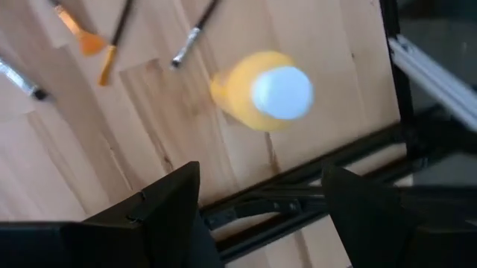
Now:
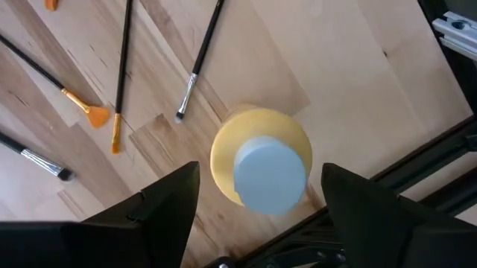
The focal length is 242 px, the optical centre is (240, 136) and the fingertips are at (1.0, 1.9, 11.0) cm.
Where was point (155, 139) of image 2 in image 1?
[144, 81]
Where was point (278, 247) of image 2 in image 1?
[239, 199]
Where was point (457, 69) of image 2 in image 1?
[397, 81]
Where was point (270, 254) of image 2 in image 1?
[231, 204]
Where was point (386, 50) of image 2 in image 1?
[353, 53]
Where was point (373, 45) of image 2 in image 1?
[344, 45]
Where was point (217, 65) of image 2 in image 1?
[219, 26]
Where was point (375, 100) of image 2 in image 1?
[336, 92]
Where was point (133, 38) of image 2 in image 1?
out of view
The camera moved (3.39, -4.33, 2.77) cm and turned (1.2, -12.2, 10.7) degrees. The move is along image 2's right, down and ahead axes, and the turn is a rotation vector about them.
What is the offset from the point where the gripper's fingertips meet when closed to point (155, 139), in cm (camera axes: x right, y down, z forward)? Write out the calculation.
Match in image 1: (144, 81)
Lens distortion: small
Corrected for the turn = (144, 81) rotated by (-1.2, 12.2, -10.7) degrees = (192, 102)
Disparity in x = 192 - 155 = 37 px
Pixels from centre = 192 - 240 = -48 px
Depth = (focal length · move right - pixels from centre · move ahead) / disparity = (242 · 3.39 - (-48) · 2.77) / 37 = (820.38 - (-132.96)) / 37 = 953.34 / 37 = 25.8 cm
Right of the camera = (x - centre x) · depth / focal length = (155 - 240) · 25.8 / 242 = -9.1 cm
Down from the camera = (y - centre y) · depth / focal length = (139 - 136) · 25.8 / 242 = 0.3 cm
Offset = (right, down, depth) - fingertips = (-9.1, 0.3, 25.8) - (1.0, 1.9, 11.0) = (-10.1, -1.6, 14.8) cm
Between the fingers? no
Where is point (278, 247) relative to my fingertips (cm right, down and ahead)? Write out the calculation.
Match in image 1: (239, 199)
Lens distortion: small
Corrected for the turn = (239, 199) rotated by (-1.2, 12.2, -10.7) degrees = (304, 200)
Disparity in y = 200 - 247 = -47 px
Pixels from centre = 200 - 136 = 64 px
Depth = (focal length · move down - pixels from centre · move ahead) / disparity = (242 · (-4.33) - 64 · 2.77) / (-47) = (-1047.86 - 177.28) / (-47) = -1225.14 / (-47) = 26.1 cm
Right of the camera ≈ 4.1 cm
Down from the camera ≈ 12.2 cm
Offset = (right, down, depth) - fingertips = (4.1, 12.2, 26.1) - (1.0, 1.9, 11.0) = (3.1, 10.3, 15.1) cm
Between the fingers? no
